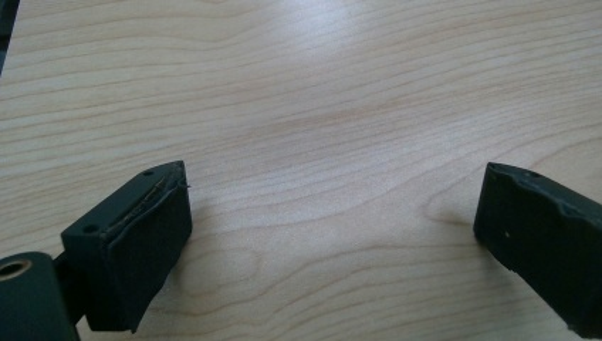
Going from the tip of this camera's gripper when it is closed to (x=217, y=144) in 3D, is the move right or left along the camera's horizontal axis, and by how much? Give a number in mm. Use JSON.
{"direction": "left", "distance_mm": 40}

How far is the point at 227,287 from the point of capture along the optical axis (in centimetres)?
9.1

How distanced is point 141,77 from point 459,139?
0.412ft

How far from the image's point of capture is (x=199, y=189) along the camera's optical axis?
4.11 inches

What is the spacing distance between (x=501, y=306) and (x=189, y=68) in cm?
13.7

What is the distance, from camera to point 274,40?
13.2 cm

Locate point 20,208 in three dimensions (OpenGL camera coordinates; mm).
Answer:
(-93, -12, -102)

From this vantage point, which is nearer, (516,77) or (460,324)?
(460,324)

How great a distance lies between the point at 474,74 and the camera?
0.405 feet

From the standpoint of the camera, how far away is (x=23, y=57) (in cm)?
12.9

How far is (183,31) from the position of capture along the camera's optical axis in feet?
0.442

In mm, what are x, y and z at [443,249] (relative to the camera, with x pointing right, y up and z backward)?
(44, -24, -95)

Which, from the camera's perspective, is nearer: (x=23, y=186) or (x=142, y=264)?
(x=142, y=264)

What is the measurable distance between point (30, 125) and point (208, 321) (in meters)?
0.100

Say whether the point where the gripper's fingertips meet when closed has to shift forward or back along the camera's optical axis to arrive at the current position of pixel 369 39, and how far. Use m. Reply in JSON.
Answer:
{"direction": "forward", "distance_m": 0.021}

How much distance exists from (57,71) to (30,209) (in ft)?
0.197

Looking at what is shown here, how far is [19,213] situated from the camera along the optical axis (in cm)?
10.1

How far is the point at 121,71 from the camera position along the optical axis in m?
0.126

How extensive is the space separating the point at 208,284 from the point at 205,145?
48 mm

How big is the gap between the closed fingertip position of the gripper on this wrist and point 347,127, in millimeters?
19

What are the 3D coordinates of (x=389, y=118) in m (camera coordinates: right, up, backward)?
(0.033, 0.019, -0.115)

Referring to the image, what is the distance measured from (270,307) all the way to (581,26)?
0.173 meters

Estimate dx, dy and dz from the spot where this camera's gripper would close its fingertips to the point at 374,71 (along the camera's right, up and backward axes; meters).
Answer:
(0.020, 0.042, -0.013)

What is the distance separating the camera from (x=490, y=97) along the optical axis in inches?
4.68

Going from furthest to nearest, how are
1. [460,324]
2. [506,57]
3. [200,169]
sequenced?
[506,57]
[200,169]
[460,324]

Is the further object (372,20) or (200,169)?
(372,20)

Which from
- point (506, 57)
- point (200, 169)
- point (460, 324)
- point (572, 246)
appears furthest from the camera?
point (506, 57)
